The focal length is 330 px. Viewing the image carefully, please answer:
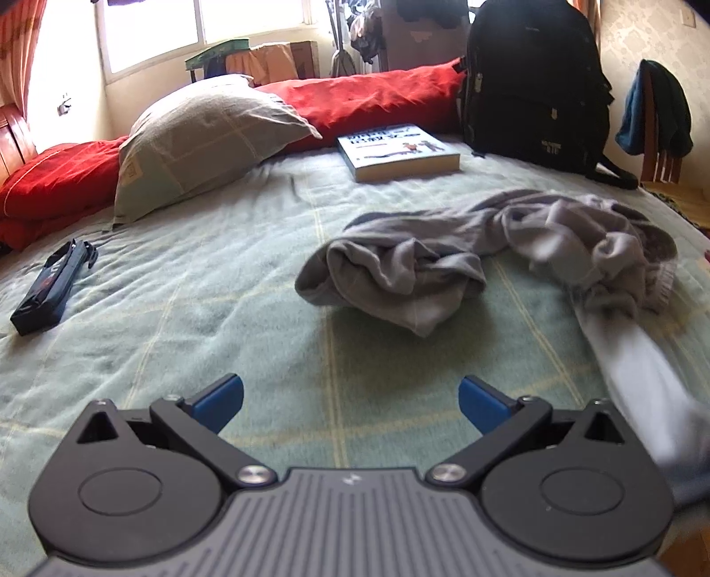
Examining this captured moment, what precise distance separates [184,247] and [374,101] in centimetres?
58.5

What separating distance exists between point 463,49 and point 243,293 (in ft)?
6.34

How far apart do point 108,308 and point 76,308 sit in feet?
0.23

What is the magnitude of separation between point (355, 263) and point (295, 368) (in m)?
0.08

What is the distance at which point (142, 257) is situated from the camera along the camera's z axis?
38.6 cm

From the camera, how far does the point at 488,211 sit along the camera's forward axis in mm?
301

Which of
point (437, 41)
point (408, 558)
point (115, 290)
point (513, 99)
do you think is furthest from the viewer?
point (437, 41)

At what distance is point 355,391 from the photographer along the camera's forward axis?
0.20 meters

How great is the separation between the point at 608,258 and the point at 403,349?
0.533 ft

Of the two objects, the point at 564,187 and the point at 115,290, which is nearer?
the point at 115,290

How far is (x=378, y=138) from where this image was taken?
0.62 metres

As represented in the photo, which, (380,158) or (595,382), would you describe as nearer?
(595,382)

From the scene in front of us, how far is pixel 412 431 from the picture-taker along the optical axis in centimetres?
17.8

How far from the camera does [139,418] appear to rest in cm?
7.8

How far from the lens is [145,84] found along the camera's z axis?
1623 millimetres

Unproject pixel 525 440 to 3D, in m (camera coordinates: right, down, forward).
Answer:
(0.044, 0.035, 0.070)

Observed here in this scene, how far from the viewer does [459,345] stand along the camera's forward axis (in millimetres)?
225

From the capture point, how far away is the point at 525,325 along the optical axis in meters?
0.23

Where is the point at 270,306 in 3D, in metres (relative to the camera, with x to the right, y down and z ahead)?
(-0.068, 0.006, 0.274)

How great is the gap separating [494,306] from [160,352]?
0.908 ft

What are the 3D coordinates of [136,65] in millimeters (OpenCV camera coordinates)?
(-1528, -1669, 1523)

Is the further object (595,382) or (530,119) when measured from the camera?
(530,119)

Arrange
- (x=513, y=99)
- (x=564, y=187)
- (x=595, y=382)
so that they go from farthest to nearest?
1. (x=513, y=99)
2. (x=564, y=187)
3. (x=595, y=382)
